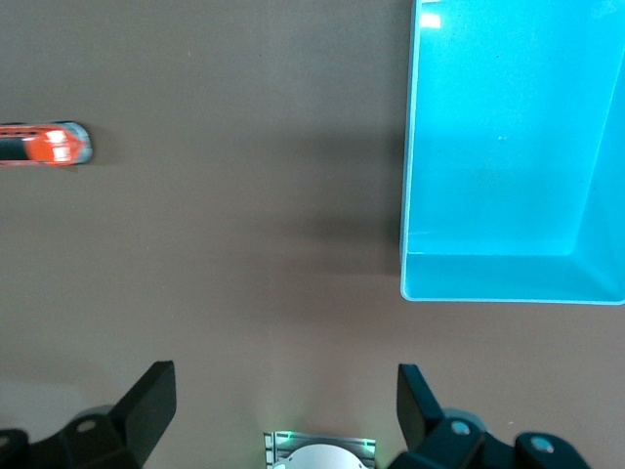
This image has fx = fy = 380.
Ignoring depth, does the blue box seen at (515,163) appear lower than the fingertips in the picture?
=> no
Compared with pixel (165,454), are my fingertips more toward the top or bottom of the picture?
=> top
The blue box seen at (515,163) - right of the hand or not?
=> yes
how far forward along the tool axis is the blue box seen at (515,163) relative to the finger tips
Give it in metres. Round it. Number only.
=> 0.30
